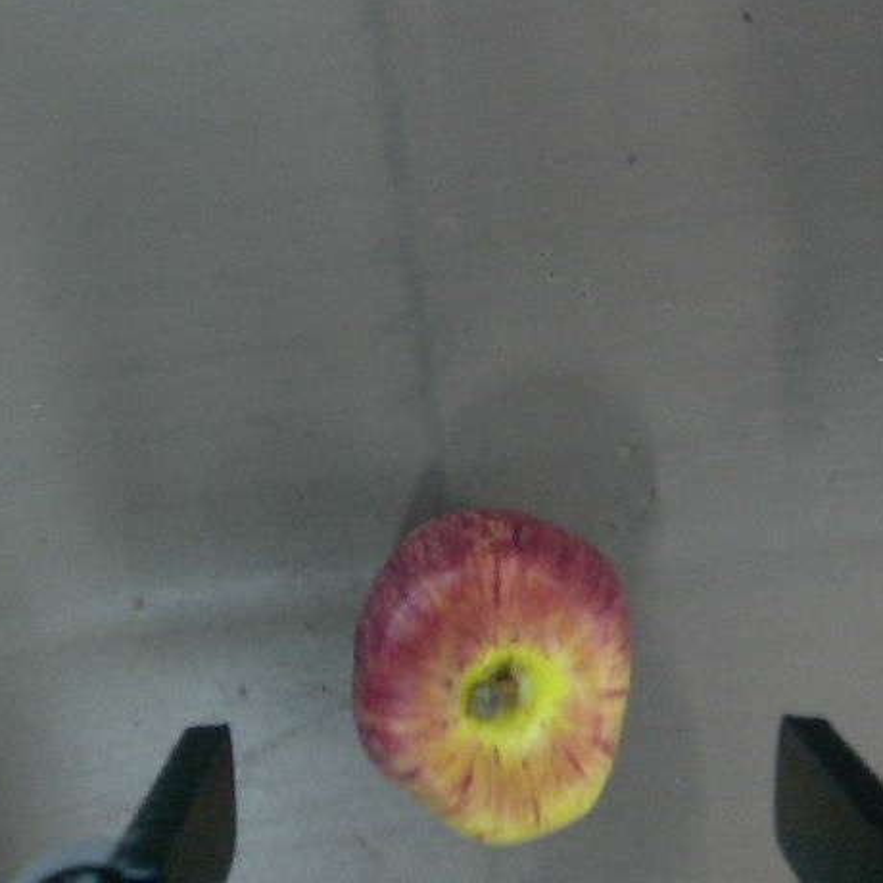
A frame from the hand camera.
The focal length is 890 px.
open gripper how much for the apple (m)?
~0.058 metres

